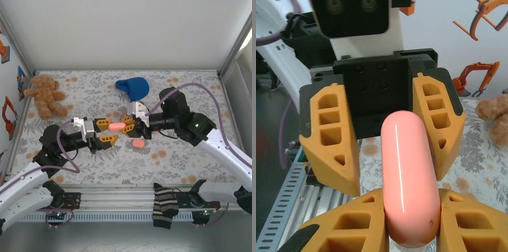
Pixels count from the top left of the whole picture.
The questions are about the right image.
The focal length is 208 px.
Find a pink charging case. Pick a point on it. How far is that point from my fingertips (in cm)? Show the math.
Where the fingertips would meet: pixel (413, 200), depth ≈ 9.4 cm
Pink charging case: pixel (410, 174), depth ≈ 7.7 cm
Forward = object depth - fingertip depth = 7.7 - 9.4 = -1.7 cm
Right of the fingertips ≈ -0.1 cm
Down from the fingertips ≈ -1.6 cm
Distance = √(forward² + right² + down²) = √((-1.7)² + (-0.1)² + (-1.6)²) = 2.3 cm
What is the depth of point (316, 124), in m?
0.111
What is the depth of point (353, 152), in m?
0.111
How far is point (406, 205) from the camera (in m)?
0.071
